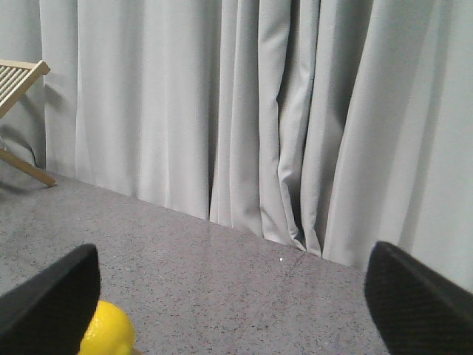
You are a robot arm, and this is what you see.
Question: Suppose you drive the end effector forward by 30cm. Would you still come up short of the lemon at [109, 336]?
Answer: Nope.

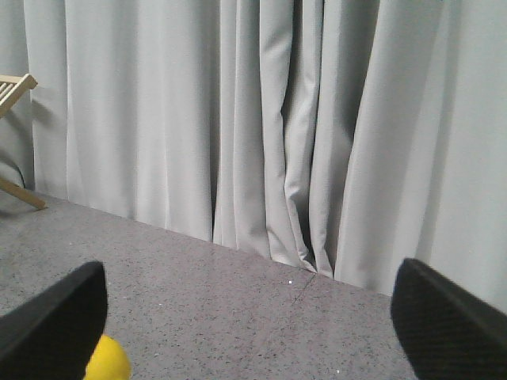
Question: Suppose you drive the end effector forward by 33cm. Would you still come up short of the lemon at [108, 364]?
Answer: Nope.

